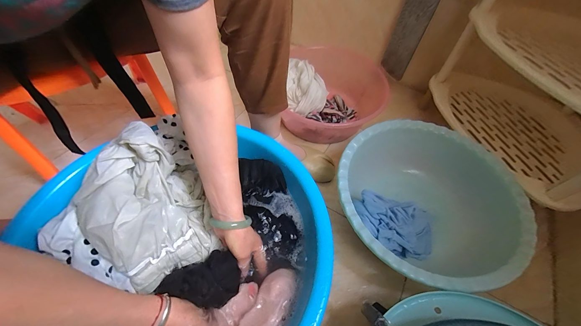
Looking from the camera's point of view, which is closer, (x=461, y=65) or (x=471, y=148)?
(x=471, y=148)

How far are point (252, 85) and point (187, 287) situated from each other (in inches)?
13.92

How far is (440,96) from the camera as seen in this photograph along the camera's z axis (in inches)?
27.79

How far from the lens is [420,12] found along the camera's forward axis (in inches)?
26.49

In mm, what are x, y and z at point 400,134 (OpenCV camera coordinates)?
(289, -74, 639)

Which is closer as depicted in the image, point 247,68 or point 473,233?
point 247,68

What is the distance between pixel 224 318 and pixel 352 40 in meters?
0.892

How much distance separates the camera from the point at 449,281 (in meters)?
0.402

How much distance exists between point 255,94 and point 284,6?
0.158 meters

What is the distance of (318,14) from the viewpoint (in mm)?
900

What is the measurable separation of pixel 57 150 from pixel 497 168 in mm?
1107

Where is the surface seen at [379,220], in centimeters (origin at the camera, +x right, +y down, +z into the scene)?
(18.7, 12.2, 51.3)

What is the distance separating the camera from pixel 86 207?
366 millimetres

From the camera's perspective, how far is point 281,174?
0.498 metres

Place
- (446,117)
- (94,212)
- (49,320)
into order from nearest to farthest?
(49,320), (94,212), (446,117)

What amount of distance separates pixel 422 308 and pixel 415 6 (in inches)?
29.30

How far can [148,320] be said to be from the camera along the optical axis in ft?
1.071

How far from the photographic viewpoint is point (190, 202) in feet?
1.488

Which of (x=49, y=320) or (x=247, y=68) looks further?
(x=247, y=68)

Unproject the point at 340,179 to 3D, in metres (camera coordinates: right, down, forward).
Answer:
(0.105, 0.036, 0.516)

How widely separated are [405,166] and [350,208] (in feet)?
0.879

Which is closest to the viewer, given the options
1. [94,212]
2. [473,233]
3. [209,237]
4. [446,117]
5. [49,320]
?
[49,320]

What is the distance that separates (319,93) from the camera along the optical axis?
0.674m
